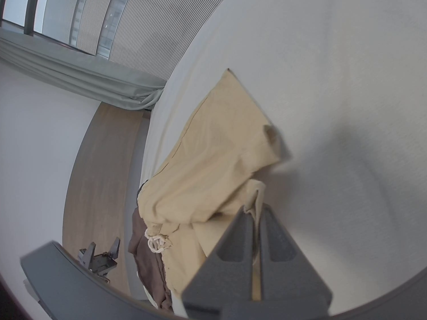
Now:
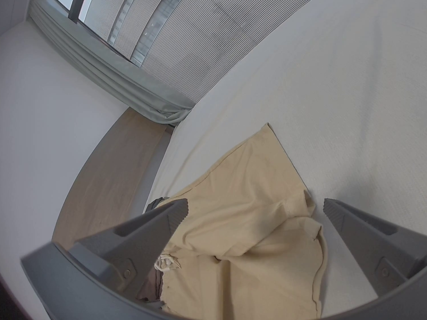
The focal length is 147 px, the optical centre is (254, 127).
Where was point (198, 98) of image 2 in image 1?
[168, 74]
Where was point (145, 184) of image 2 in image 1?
[135, 174]
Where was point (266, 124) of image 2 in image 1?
[226, 70]
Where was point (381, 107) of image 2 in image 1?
[343, 13]
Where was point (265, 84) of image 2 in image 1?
[224, 35]
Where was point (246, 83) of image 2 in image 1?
[207, 42]
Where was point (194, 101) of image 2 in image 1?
[164, 79]
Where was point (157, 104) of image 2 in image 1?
[128, 91]
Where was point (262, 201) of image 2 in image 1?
[225, 147]
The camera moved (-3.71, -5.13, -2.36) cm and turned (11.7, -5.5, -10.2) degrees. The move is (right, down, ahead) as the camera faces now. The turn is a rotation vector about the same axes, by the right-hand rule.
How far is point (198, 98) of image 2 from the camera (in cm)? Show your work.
In image 1: (168, 74)
Lens distortion: too large to triangulate
Depth by eye ≈ 124.1 cm
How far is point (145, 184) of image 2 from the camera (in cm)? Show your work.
In image 1: (135, 174)
Lens distortion: too large to triangulate
Depth by eye ≈ 83.7 cm
